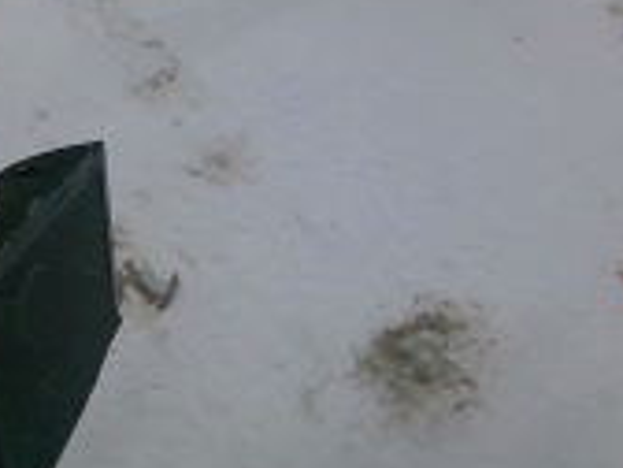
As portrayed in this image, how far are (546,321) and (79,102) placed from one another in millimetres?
138

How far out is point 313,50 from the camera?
0.24 m

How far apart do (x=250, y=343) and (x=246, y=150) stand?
5.9 cm

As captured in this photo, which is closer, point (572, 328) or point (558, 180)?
point (572, 328)

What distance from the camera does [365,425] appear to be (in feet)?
0.54

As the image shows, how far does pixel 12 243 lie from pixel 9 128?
0.15 m

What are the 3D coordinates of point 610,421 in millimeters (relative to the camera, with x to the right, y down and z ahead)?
(61, 38, 167)

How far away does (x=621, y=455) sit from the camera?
16.2 cm

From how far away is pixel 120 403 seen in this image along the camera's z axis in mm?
168

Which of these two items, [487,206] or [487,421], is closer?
[487,421]

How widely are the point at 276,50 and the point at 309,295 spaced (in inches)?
3.53

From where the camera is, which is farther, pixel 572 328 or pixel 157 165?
pixel 157 165

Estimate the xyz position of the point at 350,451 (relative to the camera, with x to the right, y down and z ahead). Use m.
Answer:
(0.008, 0.043, 0.162)

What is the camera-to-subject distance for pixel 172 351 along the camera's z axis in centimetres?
17.6

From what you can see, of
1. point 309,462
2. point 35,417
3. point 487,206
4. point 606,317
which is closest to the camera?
point 35,417

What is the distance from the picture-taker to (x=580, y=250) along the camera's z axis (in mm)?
195

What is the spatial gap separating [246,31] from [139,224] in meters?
0.08

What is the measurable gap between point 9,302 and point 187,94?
0.16 metres

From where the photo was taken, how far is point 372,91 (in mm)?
230

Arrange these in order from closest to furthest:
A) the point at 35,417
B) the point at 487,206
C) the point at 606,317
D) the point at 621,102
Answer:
the point at 35,417, the point at 606,317, the point at 487,206, the point at 621,102

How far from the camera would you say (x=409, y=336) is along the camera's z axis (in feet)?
0.59

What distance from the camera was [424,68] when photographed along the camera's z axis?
0.24m

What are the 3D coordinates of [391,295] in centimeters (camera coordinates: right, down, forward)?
(1.8, 1.4, 18.6)
